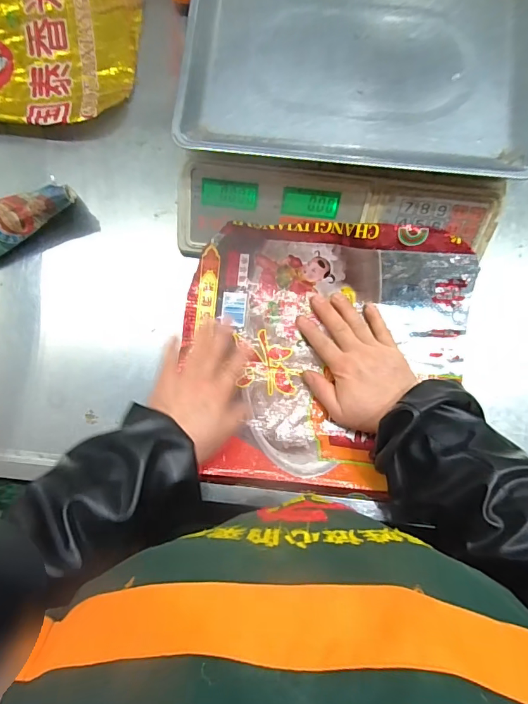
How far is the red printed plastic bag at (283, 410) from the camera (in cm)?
45.3
